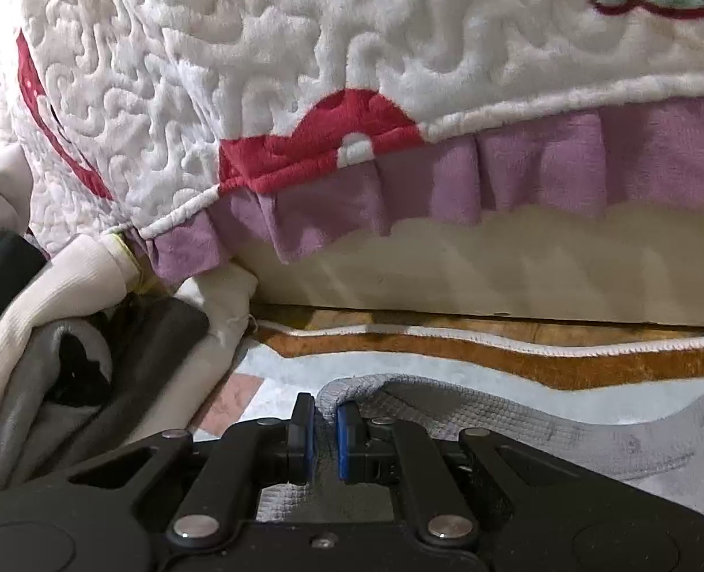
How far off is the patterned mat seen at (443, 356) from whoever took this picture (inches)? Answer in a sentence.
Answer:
The patterned mat seen at (443, 356) lies at roughly 10.5 inches from the camera.
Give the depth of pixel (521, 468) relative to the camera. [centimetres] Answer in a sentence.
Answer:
The z-distance from the camera to pixel (521, 468) is 7.9 centimetres.
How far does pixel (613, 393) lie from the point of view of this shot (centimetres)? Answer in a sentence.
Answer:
Measured from the camera, pixel (613, 393) is 18.5 centimetres away.
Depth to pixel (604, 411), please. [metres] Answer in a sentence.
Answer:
Pixel (604, 411) is at a depth of 0.182 metres.
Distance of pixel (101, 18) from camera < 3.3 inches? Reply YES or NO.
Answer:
NO
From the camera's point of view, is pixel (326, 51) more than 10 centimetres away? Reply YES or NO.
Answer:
YES
